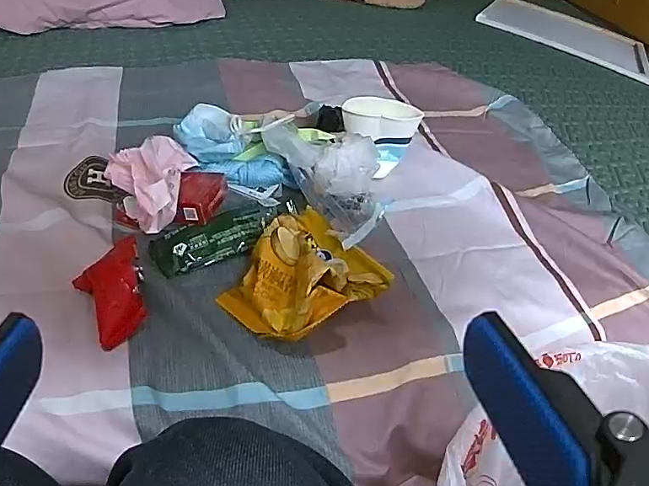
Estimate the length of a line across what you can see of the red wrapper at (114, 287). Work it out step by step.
True size ≈ 6.4 cm
Edge pixels: (101, 257), (134, 331)
Apparent size = √((134 − 101)² + (331 − 257)²) = 81 px
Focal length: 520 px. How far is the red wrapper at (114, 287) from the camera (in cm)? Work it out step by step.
Depth = focal length × true size ÷ apparent size = 520 × 6.4 ÷ 81 = 41.1 cm
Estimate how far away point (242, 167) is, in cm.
51.2
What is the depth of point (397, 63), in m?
0.911
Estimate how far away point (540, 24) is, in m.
1.227
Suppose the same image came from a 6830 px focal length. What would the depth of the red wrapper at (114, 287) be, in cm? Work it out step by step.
Depth = focal length × true size ÷ apparent size = 6830 × 6.4 ÷ 81 = 539.7 cm
